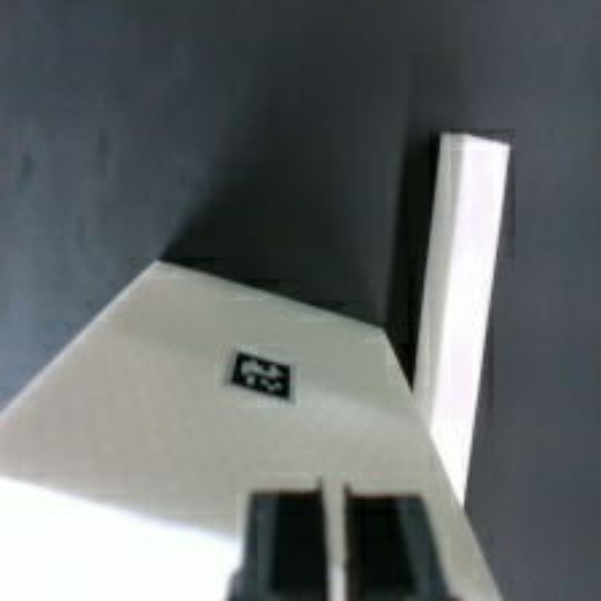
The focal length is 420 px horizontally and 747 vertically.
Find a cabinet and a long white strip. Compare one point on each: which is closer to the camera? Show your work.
Cabinet: at (189, 379), depth ≈ 13.6 cm
Long white strip: at (465, 299), depth ≈ 19.3 cm
Comparison: 13.6 < 19.3
Closer: cabinet
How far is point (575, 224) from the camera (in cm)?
22.1
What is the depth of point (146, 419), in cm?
11.5
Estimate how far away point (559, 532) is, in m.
0.242
